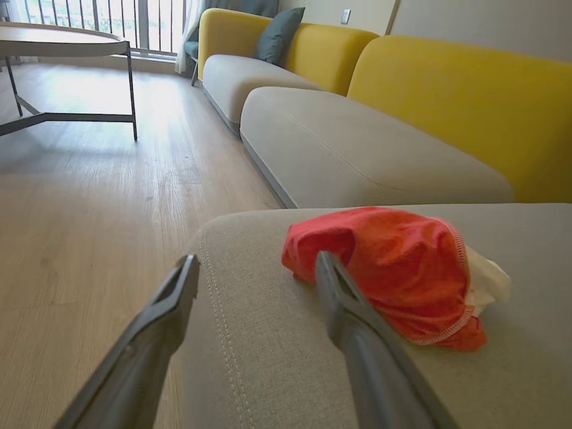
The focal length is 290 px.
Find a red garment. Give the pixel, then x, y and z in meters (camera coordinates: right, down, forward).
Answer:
(392, 274), at (0.090, 0.052, 0.265)

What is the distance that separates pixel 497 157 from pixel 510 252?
604 millimetres

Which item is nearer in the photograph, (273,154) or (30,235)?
(30,235)

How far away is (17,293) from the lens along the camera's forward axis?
62.2 centimetres

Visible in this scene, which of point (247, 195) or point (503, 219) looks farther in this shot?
point (247, 195)

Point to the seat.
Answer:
[261, 357]

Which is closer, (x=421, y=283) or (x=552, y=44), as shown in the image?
(x=421, y=283)

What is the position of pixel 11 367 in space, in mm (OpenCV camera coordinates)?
(-519, 291, 494)

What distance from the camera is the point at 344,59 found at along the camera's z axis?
5.638ft

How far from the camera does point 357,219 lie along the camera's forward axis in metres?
0.272

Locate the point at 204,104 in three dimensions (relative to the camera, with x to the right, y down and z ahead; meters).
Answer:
(-0.647, -0.868, 2.284)

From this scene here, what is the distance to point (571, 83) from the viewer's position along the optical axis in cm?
79.0

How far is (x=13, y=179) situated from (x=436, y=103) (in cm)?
159.9

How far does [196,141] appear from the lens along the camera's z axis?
1.614 meters

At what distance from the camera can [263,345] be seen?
0.268 meters

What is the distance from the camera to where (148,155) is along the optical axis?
1.347 m

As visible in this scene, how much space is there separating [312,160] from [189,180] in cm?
60.0

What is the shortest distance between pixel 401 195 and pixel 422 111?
0.700m

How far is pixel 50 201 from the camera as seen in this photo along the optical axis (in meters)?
0.930
